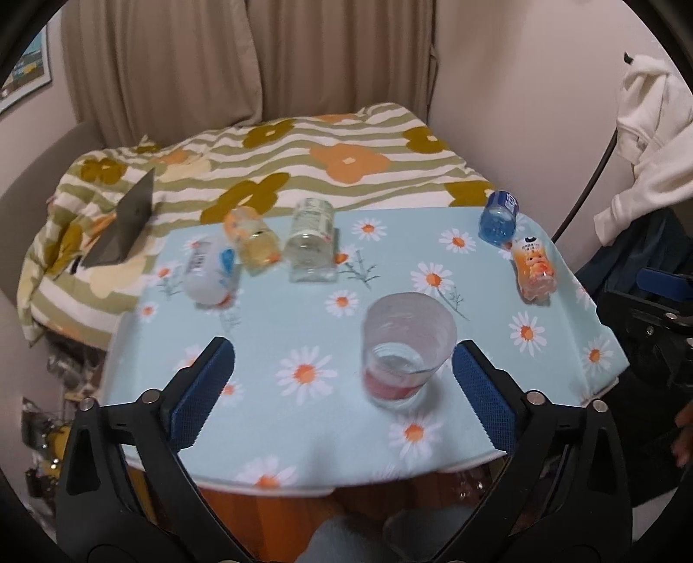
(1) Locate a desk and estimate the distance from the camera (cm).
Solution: (277,329), 30.2 centimetres
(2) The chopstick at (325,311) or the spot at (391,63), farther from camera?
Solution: not found
